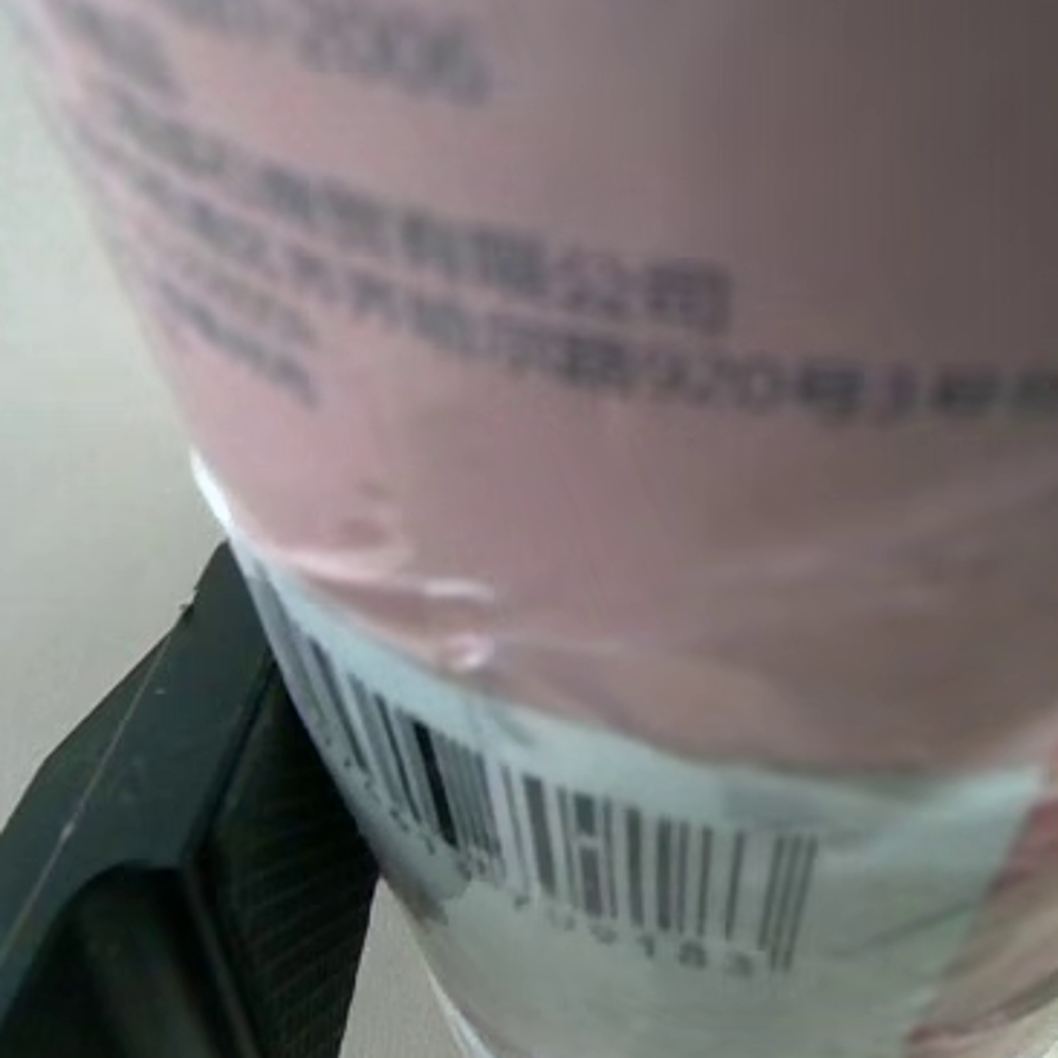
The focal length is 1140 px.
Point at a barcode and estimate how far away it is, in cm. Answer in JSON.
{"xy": [599, 857], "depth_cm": 5.5}
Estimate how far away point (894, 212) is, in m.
0.041
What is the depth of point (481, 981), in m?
0.069
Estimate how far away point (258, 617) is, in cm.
6.7
